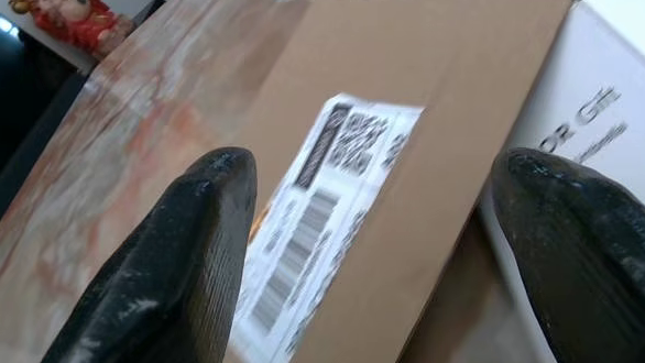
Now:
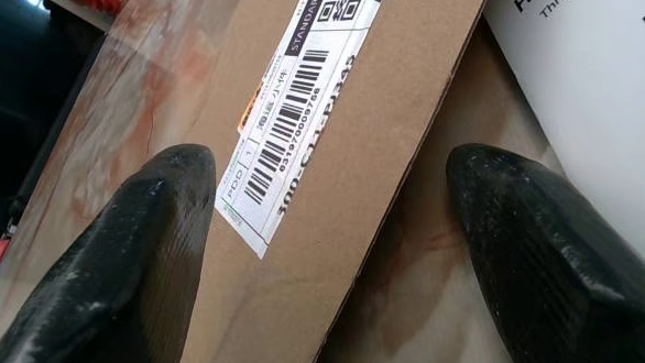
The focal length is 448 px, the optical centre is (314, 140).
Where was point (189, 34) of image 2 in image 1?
[182, 110]
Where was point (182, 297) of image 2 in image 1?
on the gripper
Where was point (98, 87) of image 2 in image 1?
[74, 137]
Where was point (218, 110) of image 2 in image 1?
hidden
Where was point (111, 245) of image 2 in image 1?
on the gripper
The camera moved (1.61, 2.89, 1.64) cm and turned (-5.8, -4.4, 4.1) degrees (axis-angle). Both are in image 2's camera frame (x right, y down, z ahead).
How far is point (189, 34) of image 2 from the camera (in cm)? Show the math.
In image 1: (182, 110)
Lens distortion: small
Without the rotation = (182, 110) rotated by (5.8, 4.4, -4.1) degrees = (214, 73)
Disparity in y = 73 - 34 = 39 px
Pixels from centre = 73 - 140 = -67 px
Depth = (focal length * move down - pixels from centre * move ahead) / disparity = (448 * 2.89 - (-67) * 1.64) / 39 = (1294.72 - (-109.88)) / 39 = 1404.6 / 39 = 36.0 cm
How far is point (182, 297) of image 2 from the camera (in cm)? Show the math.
In image 1: it moves with the camera, so can't triangulate
Estimated depth: about 7.5 cm
